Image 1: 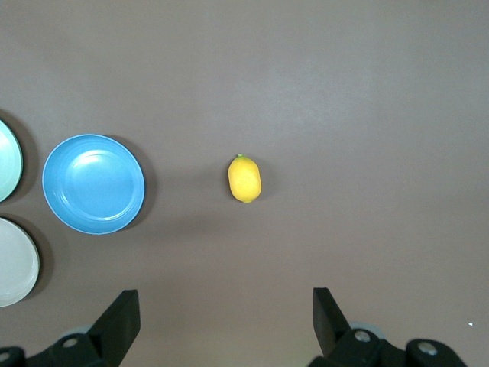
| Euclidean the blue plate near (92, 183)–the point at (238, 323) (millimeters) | 427 |
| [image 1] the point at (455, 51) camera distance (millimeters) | 555 |
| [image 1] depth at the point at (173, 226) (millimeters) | 613 |
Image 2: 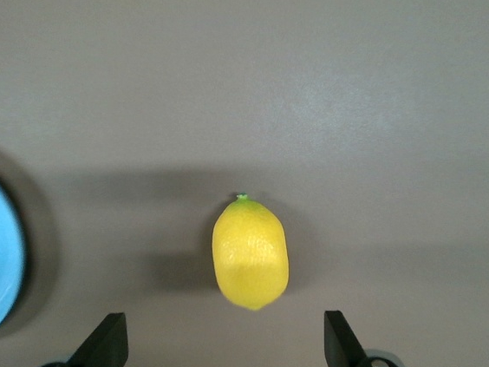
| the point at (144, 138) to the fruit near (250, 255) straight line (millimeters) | 139 |
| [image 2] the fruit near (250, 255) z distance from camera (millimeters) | 246 |
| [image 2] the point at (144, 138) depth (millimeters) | 295 |
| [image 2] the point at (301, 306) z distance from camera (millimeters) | 308 |
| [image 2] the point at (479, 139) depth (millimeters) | 284 |
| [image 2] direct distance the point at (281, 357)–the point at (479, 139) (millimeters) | 264 |
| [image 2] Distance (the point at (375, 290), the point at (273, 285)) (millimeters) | 115 |
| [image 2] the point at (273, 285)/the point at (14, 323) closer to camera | point at (273, 285) |
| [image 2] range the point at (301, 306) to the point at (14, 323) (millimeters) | 277 |
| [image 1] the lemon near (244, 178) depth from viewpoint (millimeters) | 537 |
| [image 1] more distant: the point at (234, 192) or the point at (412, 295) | point at (412, 295) |
